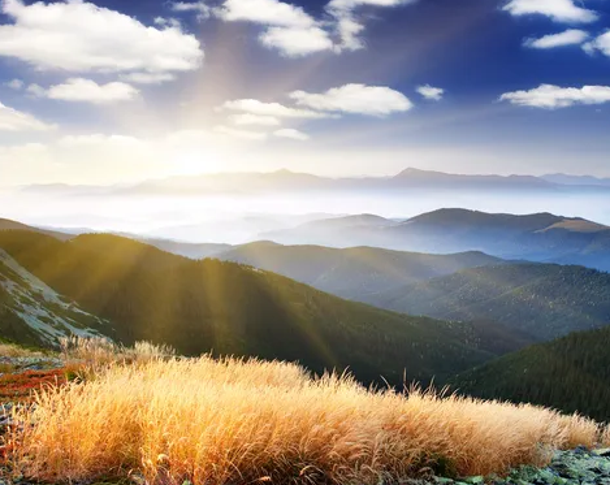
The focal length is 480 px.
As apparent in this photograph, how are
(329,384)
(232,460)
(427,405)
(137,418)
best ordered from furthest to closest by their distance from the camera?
(329,384)
(427,405)
(137,418)
(232,460)

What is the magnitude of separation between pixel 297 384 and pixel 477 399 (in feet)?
17.2

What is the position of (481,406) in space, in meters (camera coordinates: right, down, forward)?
(3.75, 3.50, 9.86)

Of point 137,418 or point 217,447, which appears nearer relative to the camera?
point 217,447

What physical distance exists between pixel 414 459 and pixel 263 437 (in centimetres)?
240

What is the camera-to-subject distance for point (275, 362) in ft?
48.5

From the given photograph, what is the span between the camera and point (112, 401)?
264 inches

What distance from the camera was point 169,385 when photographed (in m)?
7.72

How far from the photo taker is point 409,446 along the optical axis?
262 inches

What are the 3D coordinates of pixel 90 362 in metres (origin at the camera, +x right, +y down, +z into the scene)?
(-6.45, 3.66, 14.73)

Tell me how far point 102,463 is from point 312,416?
2646mm

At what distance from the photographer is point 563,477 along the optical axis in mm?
7516

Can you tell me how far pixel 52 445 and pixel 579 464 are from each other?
8.51 meters

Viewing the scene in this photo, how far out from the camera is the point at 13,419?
729cm

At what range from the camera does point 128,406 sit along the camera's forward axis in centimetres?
667

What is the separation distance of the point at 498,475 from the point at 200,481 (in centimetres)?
473

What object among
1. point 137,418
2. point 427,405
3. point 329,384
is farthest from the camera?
point 329,384

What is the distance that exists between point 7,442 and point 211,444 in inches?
115

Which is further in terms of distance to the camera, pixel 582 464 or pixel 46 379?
pixel 46 379

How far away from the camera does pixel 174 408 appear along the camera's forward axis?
19.9ft

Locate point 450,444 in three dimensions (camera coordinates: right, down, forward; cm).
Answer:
(220, 306, 701)

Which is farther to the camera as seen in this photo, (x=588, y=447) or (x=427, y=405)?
(x=588, y=447)

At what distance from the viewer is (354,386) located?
9599 mm
